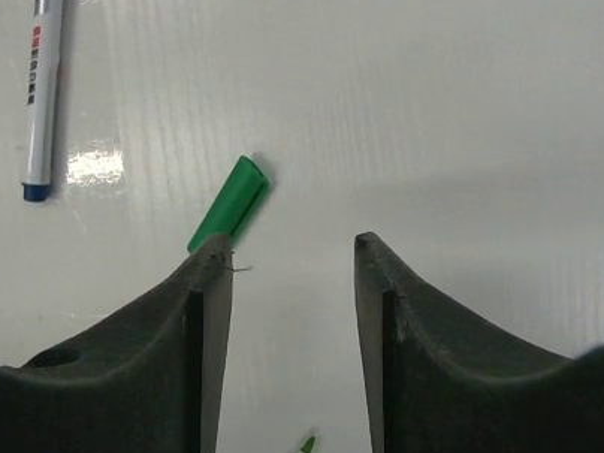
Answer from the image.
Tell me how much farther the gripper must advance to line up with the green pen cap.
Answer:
4.9 centimeters
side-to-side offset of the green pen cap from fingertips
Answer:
1.7 centimeters to the left
